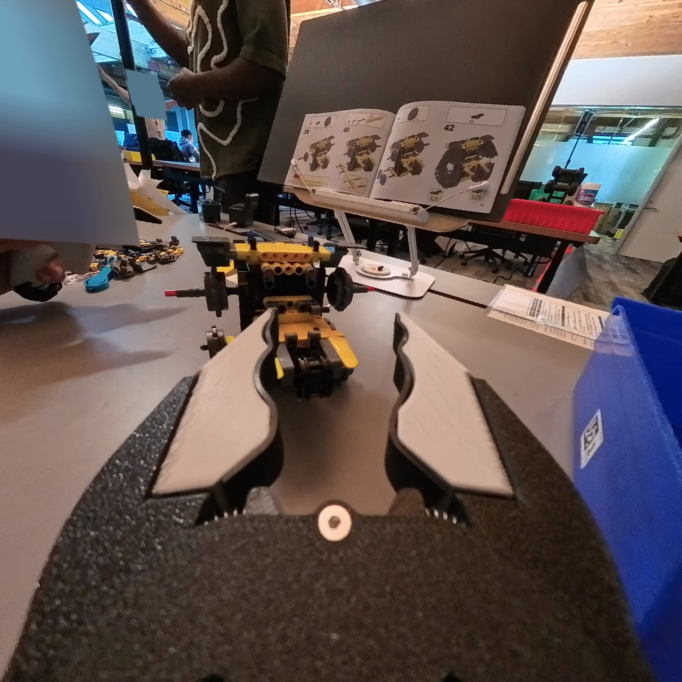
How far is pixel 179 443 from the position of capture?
7.1 cm

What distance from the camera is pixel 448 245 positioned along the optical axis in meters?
4.065

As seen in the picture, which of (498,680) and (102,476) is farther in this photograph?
(102,476)

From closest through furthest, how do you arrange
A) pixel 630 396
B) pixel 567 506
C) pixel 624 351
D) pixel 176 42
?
pixel 567 506
pixel 630 396
pixel 624 351
pixel 176 42

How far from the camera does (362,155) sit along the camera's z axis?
454 millimetres

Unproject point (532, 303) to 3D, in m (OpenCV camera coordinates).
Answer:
(0.368, -0.073, 0.550)

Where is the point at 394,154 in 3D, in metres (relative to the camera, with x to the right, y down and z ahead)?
(0.079, -0.274, 0.421)

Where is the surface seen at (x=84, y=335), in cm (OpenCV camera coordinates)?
(-27.1, -0.6, 30.2)

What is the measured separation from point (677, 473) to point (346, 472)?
15.8 centimetres

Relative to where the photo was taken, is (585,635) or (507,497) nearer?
(585,635)

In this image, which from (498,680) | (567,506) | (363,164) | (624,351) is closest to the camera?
(498,680)

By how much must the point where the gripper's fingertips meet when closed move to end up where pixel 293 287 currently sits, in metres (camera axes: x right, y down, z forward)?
(-0.038, -0.028, 0.076)

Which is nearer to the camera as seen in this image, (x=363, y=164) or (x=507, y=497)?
(x=507, y=497)

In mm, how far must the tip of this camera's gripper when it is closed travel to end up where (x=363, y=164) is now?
402

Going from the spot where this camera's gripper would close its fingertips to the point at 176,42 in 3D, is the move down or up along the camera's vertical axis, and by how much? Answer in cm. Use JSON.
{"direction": "up", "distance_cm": 105.4}

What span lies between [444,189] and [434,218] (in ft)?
0.126

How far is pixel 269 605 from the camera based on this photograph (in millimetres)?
42

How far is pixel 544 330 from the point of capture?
1.459ft

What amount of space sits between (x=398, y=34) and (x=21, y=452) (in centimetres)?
65.1

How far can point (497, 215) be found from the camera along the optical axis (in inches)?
14.72

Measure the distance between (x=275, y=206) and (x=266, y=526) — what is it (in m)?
1.231

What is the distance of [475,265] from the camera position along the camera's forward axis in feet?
12.492

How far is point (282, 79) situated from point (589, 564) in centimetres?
124.0

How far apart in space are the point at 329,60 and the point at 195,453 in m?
0.664

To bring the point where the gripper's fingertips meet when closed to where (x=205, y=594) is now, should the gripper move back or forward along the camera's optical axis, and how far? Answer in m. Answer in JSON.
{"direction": "back", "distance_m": 0.109}

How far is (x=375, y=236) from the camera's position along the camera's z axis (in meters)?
2.245

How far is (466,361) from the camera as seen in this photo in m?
0.344
